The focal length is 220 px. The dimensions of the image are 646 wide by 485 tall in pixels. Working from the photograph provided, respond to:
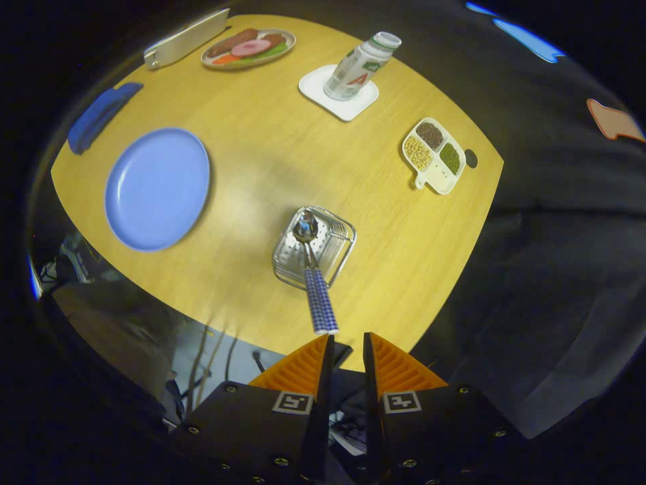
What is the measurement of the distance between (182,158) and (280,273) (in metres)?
0.270

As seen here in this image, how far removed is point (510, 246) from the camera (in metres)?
0.540

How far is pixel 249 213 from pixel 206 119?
0.690 ft

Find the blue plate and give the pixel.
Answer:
(157, 188)

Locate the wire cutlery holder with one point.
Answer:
[315,245]

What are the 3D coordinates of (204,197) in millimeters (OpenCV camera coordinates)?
(-170, -73, 275)

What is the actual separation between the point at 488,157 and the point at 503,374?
30.37 inches

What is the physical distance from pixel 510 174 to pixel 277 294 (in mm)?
746

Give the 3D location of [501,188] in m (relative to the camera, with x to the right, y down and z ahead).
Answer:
(0.598, -0.226, 0.551)

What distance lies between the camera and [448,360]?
61.4 centimetres

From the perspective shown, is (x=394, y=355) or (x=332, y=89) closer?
(x=394, y=355)

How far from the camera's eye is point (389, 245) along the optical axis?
0.390 metres

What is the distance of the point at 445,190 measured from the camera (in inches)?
15.46

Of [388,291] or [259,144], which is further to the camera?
[388,291]

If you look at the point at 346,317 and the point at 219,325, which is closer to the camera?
the point at 219,325

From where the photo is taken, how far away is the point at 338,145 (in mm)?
340

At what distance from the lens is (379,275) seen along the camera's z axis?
1.295 feet

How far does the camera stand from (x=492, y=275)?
58.7 cm

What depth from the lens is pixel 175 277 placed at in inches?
11.80
